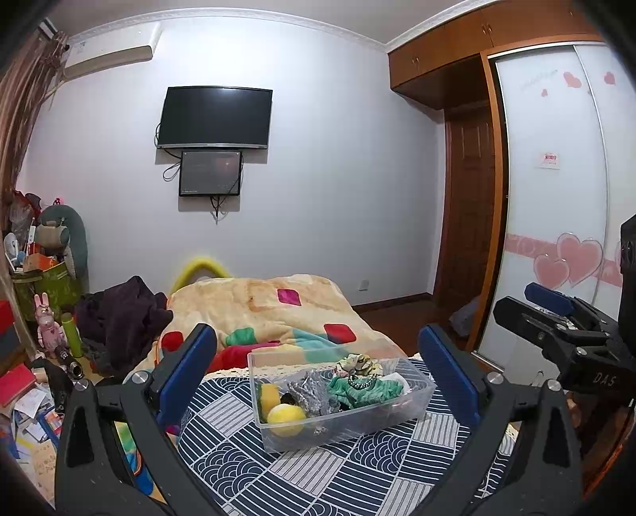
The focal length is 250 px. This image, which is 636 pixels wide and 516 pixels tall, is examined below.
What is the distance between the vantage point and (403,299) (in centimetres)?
231.1

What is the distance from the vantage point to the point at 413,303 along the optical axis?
7.688ft

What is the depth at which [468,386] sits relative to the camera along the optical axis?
67mm

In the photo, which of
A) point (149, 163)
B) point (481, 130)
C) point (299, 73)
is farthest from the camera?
point (481, 130)

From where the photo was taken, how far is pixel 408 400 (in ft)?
0.931

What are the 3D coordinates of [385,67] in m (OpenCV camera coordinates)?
(0.612, -1.741, 1.689)

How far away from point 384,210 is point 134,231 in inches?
74.80

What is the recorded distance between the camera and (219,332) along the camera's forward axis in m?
0.678

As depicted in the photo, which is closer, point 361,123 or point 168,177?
point 168,177

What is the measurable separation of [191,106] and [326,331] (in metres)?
1.497

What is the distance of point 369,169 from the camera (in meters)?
1.842

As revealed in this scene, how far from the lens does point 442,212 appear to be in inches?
86.20

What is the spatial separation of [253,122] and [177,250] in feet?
3.170

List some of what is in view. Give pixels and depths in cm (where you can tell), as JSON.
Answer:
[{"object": "green cloth", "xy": [366, 393], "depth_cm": 28.7}, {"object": "clear plastic bin", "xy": [417, 397]}, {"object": "yellow-green sponge", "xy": [269, 395], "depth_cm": 28.4}, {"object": "patchwork blanket", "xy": [278, 310], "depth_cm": 78.9}, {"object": "grey sparkly cloth", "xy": [312, 391], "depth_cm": 29.8}, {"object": "wardrobe", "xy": [557, 179]}]

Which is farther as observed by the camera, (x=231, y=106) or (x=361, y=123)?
(x=361, y=123)

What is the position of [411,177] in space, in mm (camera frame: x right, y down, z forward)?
(844, -725, 2032)

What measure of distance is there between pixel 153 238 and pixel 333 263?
132.7 cm

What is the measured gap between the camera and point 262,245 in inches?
64.52
